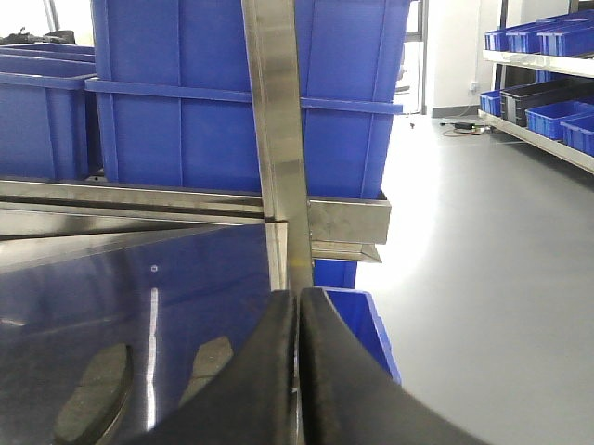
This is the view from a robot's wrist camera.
measured depth of the spot at [239, 358]: 3 inches
distance camera to the spot at [420, 276]: 85 inches
farthest of the spot at [36, 340] and the spot at [172, 286]: The spot at [172, 286]
depth reading for the spot at [146, 52]: 26 inches
